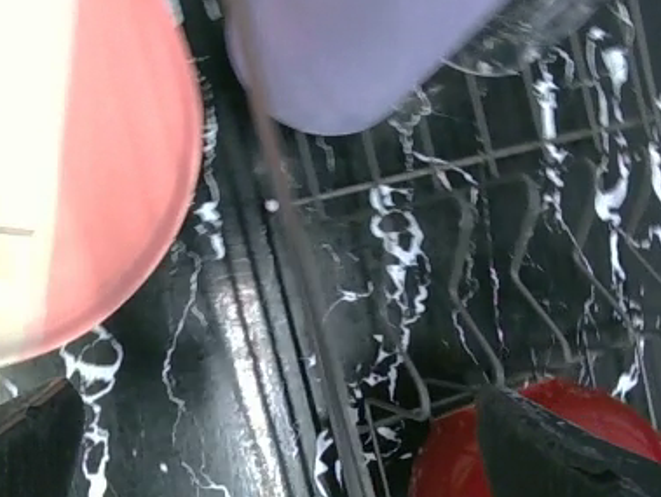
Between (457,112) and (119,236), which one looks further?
(457,112)

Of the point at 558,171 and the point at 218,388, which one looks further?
the point at 558,171

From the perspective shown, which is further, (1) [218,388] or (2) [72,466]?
(1) [218,388]

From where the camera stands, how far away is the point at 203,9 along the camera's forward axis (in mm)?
323

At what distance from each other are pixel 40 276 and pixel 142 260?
43mm

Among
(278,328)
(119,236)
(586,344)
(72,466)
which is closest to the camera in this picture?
(72,466)

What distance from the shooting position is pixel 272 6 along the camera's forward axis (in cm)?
26.2

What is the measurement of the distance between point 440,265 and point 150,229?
14.6 cm

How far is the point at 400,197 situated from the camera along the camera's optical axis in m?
0.347

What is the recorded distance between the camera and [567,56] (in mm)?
382

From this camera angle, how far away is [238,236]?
32.0 cm

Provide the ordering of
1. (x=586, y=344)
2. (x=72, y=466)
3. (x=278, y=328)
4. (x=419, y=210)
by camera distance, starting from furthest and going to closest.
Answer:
1. (x=586, y=344)
2. (x=419, y=210)
3. (x=278, y=328)
4. (x=72, y=466)

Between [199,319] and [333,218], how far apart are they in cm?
8.1

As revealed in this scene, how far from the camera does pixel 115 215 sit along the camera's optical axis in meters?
0.297

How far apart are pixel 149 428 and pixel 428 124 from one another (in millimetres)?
202

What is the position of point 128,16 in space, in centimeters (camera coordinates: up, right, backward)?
(10.1, -8.9, -30.1)

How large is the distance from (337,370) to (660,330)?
0.192m

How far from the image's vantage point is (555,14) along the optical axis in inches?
11.93

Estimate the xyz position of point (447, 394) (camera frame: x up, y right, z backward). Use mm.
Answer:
(-75, 60, -347)

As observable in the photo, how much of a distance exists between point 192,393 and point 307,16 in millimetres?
169

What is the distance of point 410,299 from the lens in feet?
1.130

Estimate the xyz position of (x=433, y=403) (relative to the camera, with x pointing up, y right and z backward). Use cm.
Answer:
(-7.9, 5.2, -34.4)

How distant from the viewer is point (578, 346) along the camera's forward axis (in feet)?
1.221
